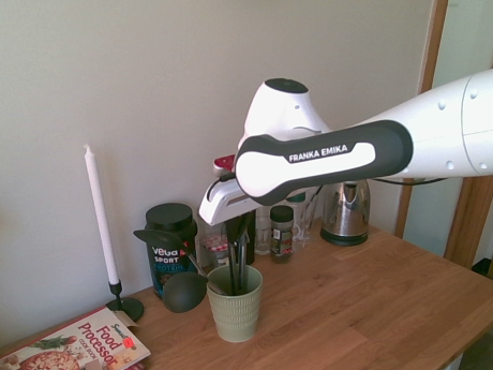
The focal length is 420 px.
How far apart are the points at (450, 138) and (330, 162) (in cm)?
13.2
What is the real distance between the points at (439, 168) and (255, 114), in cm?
30.1
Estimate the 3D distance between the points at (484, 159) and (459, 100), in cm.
6.6
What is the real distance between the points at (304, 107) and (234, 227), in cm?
29.1
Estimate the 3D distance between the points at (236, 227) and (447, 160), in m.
0.45
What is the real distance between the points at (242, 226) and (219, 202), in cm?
14.1
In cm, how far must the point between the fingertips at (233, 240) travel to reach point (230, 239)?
1.4
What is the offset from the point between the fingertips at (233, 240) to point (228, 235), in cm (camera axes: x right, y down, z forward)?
-0.8, -1.1, -1.5
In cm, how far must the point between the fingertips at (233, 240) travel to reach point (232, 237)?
2.3
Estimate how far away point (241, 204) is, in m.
0.78
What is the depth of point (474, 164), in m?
0.46
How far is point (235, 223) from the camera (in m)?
0.83
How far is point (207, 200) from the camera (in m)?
0.74
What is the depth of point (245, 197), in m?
0.78
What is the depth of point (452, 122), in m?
0.44
